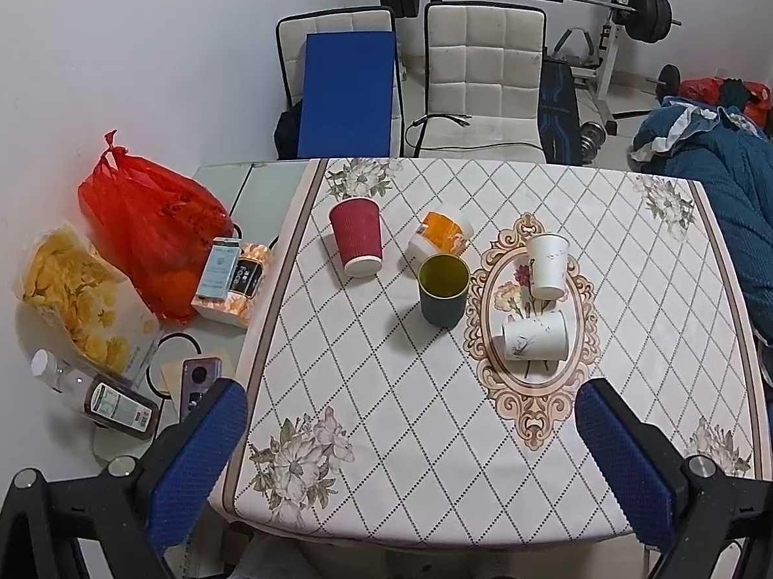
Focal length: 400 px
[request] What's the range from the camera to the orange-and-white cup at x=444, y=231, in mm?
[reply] 618 mm
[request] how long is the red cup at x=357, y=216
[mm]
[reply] 128 mm
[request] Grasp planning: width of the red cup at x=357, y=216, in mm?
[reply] 71 mm
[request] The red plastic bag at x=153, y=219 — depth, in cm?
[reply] 55.1 cm
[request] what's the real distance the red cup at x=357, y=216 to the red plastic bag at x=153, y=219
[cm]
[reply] 34.1 cm
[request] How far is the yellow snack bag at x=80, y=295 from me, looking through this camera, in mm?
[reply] 436 mm
